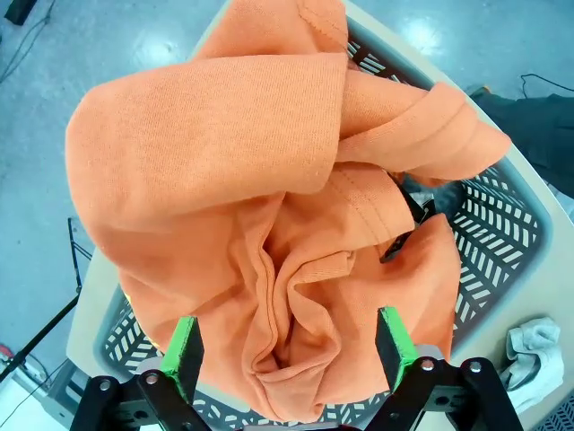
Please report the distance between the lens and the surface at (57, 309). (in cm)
147.2 cm.
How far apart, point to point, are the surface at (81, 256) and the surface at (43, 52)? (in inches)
38.8 in.
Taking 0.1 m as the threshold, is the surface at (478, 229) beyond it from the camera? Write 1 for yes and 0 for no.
1
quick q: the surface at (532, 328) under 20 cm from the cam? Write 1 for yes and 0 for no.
0
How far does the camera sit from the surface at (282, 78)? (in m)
0.106 m.
